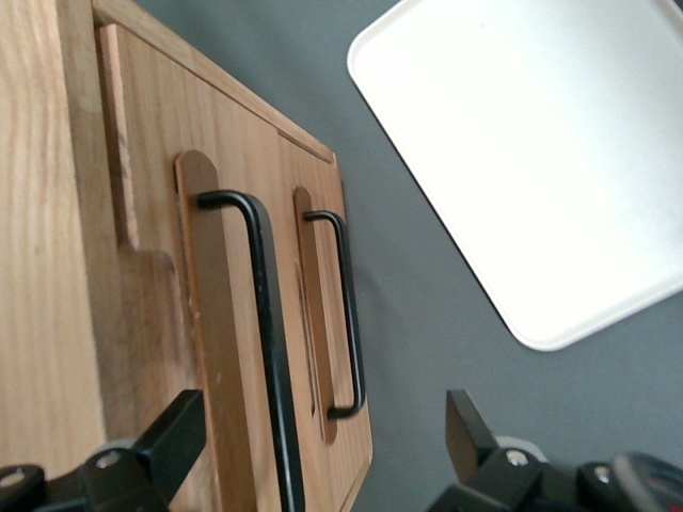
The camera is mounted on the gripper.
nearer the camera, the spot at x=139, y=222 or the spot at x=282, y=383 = spot at x=139, y=222
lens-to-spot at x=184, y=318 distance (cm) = 17.3
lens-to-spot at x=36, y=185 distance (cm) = 13.8
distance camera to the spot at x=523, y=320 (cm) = 40.8
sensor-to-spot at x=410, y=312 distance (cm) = 44.1
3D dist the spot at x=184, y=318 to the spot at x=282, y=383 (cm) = 5.5
